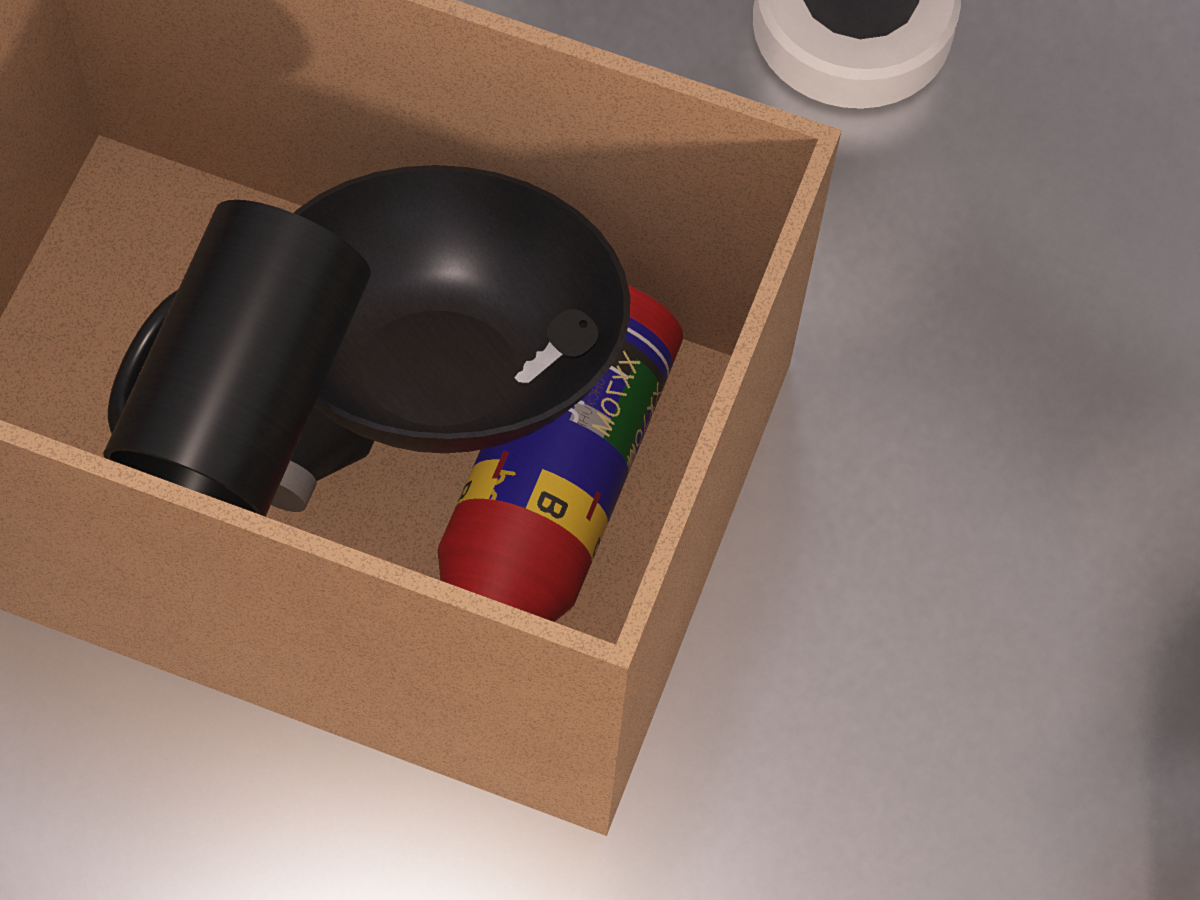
Query: Am I right that the mug at pixel (236,355) is closer to the camera than the bowl at pixel (464,306), or not?
Result: yes
Query: In this picture, how far from the camera is the key at pixel (562,343) (feet)? Digits only.
Result: 3.9
Query: The surface at (462,490) and the surface at (205,328): which one is nearer to the camera?
Result: surface at (205,328)
Query: How far off is the surface at (205,328) from the key at pixel (562,343) (feet)? Digits only.
Result: 0.6
Query: Roughly how far is the surface at (462,490) from the mug at pixel (236,355) in the actual scene (feet)? Digits only.
Result: 0.7
Query: How far is the bowl at pixel (464,306) located from the surface at (950,487) (feet)? Digits only.
Result: 0.8
